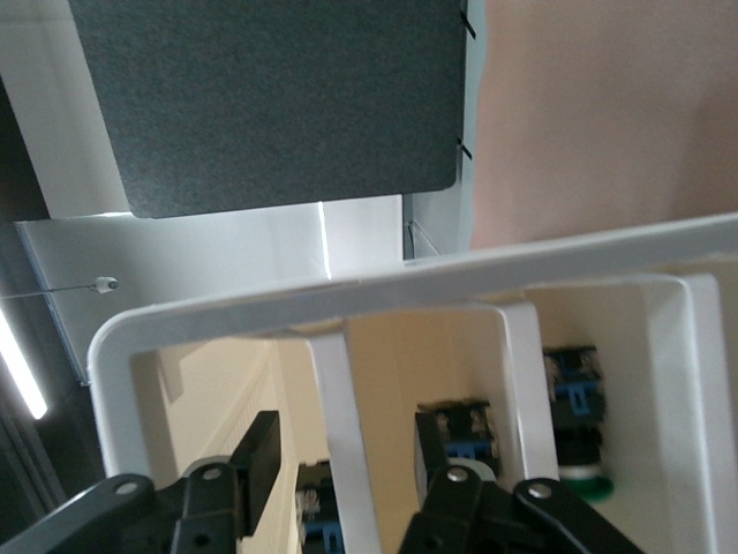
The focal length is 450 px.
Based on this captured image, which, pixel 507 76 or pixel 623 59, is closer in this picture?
pixel 623 59

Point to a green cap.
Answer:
[582, 486]

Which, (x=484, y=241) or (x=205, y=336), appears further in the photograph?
(x=484, y=241)

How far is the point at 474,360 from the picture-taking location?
211 mm

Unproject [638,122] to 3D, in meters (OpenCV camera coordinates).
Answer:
(0.183, -0.109, 0.305)

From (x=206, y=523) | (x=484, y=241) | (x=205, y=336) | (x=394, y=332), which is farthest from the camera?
(x=484, y=241)

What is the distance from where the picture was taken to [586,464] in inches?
8.94

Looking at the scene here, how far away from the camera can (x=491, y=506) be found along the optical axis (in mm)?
111

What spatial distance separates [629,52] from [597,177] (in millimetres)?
89

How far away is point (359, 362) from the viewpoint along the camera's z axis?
0.209 meters

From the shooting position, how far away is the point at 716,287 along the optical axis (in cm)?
15.8

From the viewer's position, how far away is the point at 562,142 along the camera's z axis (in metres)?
0.396

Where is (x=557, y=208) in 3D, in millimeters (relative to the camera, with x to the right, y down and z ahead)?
(173, -69, 416)

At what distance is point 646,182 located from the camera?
0.304 meters

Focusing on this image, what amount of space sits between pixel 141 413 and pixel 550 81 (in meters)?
0.419

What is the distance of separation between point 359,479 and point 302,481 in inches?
2.98

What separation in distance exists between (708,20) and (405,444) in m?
0.284

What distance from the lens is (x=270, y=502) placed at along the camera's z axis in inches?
12.52
